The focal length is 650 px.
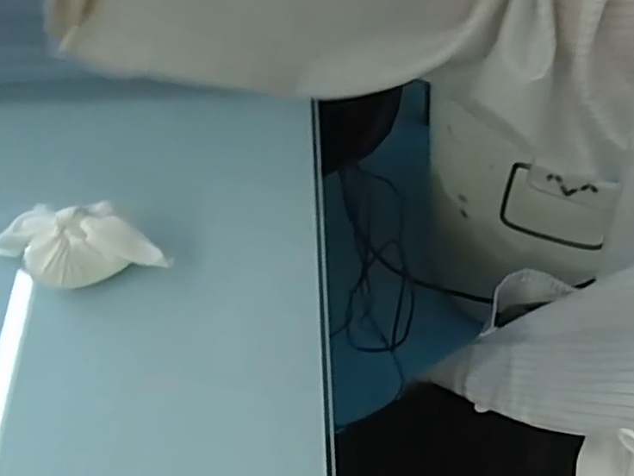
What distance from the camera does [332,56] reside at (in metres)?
0.34

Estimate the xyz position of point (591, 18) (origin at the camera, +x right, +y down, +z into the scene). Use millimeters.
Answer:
(122, -97, 290)

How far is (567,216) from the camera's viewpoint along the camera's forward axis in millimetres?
766

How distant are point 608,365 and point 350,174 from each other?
545 millimetres

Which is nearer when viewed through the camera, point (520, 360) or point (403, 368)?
point (520, 360)

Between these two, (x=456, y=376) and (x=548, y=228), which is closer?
(x=456, y=376)

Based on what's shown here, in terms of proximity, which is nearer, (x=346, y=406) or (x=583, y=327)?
(x=583, y=327)

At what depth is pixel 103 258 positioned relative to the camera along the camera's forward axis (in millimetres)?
351

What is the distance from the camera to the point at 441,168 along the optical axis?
91.8 centimetres

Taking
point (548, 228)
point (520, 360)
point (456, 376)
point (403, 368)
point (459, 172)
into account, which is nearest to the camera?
point (520, 360)

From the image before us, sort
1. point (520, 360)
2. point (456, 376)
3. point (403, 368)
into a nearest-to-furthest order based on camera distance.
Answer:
point (520, 360) < point (456, 376) < point (403, 368)

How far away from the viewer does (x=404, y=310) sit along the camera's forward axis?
0.79 meters

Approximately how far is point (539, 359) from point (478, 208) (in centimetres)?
51.5

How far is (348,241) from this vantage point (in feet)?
3.02

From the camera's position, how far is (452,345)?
0.99m

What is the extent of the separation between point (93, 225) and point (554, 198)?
0.58m

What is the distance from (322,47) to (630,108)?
0.15 m

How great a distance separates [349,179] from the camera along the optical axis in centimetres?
84.6

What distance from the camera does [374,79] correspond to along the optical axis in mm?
354

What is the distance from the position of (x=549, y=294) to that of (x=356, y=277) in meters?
0.43

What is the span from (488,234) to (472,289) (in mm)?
114

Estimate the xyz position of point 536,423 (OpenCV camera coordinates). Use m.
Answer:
(0.126, 0.107, 0.375)

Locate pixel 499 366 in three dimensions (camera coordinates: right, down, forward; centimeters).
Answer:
(12.1, 8.5, 43.2)
